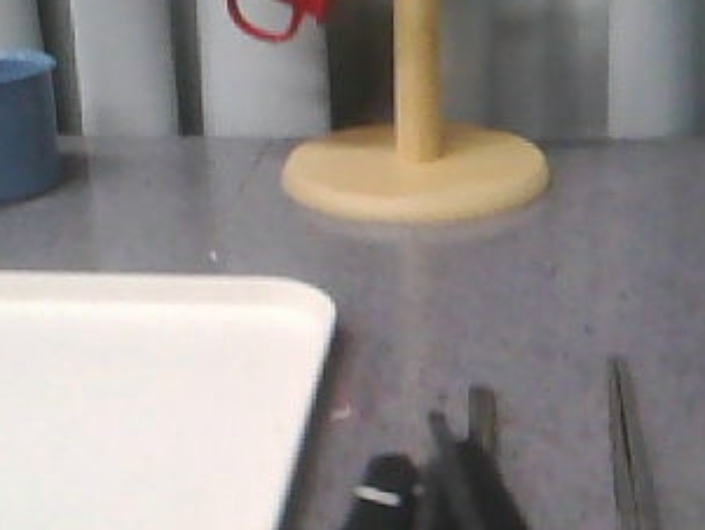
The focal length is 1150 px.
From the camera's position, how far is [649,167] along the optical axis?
2.179ft

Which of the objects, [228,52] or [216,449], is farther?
[228,52]

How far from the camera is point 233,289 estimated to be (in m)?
0.480

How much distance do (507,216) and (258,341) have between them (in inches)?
7.27

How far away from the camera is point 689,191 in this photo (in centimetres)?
62.1

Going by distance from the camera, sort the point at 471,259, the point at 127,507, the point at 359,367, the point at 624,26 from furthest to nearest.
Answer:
1. the point at 624,26
2. the point at 471,259
3. the point at 359,367
4. the point at 127,507

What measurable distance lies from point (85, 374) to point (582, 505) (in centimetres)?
19.2

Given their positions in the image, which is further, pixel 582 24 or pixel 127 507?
pixel 582 24

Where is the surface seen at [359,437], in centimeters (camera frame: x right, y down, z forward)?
(0.3, 5.8, 39.0)

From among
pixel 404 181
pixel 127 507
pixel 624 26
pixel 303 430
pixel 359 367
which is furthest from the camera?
pixel 624 26

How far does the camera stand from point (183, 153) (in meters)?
0.708

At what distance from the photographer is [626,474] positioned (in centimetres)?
36.2

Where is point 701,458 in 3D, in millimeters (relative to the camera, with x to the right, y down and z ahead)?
(113, 62, 371)

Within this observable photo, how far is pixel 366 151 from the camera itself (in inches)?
26.08

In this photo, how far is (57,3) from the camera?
0.740 m

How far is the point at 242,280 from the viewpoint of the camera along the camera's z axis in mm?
481

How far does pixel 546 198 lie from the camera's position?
2.017ft

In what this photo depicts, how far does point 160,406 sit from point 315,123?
13.77 inches

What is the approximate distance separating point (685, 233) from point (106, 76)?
375mm

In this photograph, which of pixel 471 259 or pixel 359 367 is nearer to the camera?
pixel 359 367

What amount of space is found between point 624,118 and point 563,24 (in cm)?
7.0

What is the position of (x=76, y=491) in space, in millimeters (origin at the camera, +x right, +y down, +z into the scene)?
(-85, 69, 364)
